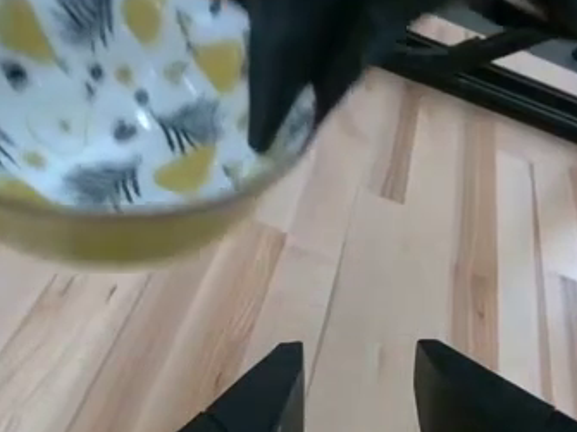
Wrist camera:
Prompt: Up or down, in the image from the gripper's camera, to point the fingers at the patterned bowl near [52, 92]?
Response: up

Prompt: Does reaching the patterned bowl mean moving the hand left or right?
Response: left

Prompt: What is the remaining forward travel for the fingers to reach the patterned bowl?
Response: 11.8 centimetres

